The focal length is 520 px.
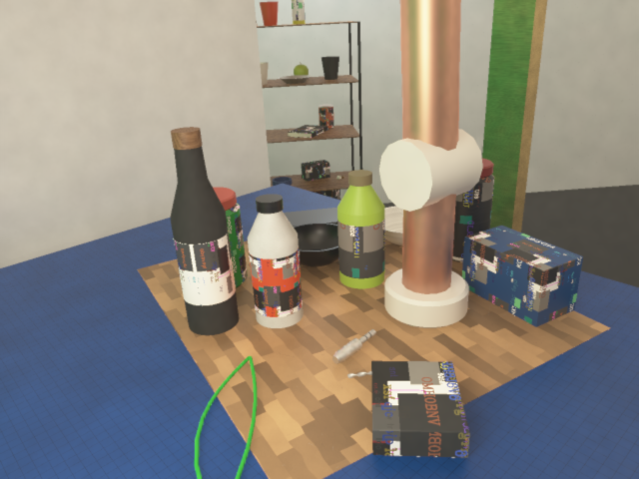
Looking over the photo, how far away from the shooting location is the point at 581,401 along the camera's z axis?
471 millimetres

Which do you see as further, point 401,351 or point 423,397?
point 401,351

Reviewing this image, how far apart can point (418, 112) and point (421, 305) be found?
0.210 meters

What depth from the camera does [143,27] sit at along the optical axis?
90.9 centimetres

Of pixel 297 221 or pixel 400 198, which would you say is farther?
pixel 297 221

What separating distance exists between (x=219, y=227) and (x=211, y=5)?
610 millimetres

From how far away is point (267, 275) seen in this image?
1.902 feet

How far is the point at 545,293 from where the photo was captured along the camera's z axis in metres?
0.569

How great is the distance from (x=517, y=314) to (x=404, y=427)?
0.836 feet

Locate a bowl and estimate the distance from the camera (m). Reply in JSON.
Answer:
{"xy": [318, 241], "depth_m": 0.802}

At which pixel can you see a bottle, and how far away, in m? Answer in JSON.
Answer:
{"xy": [275, 265], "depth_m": 0.574}

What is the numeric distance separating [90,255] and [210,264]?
35.7cm

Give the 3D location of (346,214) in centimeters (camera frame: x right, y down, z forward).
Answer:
(3.4, -3.2, 64.9)

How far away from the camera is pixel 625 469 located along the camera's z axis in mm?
401

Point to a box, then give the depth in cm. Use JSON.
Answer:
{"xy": [521, 273], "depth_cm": 58.2}

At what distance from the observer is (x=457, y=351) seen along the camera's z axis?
548 millimetres

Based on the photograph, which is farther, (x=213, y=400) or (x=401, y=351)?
(x=401, y=351)

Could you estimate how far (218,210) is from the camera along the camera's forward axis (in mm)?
559

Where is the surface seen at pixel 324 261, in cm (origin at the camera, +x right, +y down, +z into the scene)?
(0.8, 3.1, 72.4)

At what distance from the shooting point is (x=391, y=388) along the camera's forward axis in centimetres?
45.8
